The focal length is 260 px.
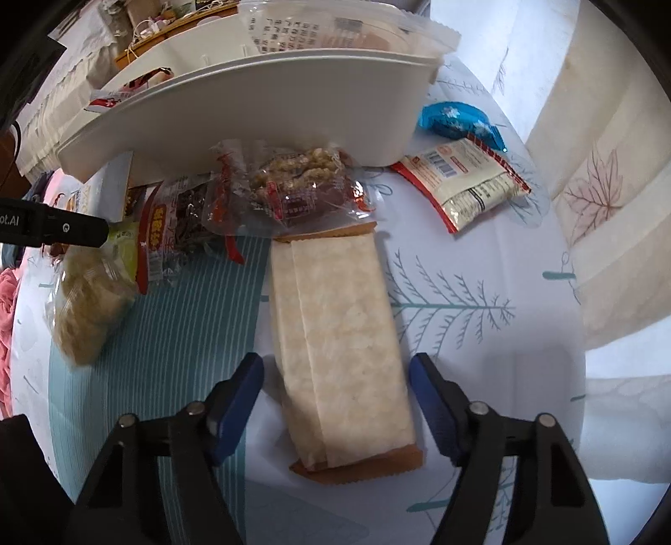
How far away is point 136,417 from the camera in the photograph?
2.37 inches

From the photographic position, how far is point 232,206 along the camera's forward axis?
118mm

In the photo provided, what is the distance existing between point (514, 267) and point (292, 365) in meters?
0.144

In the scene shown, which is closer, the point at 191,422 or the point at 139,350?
the point at 191,422

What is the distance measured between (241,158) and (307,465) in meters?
0.162

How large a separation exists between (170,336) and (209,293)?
3.6 cm

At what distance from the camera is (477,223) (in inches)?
5.73

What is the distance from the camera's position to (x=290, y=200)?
124mm

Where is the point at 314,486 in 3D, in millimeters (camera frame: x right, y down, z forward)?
(-11, 98, 100)

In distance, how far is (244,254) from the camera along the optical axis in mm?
140

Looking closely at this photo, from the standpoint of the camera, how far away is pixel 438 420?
0.079 meters

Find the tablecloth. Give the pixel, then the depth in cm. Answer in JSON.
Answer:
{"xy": [482, 356], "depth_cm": 12.0}

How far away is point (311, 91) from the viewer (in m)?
0.097

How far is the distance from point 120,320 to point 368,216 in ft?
0.578

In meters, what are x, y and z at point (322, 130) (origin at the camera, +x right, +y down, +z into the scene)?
(-0.008, -0.089, 0.124)

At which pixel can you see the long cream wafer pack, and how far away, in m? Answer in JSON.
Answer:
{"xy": [339, 356], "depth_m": 0.108}

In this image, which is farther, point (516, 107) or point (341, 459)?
point (516, 107)

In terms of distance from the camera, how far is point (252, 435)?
10.8 centimetres

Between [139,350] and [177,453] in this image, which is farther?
[139,350]
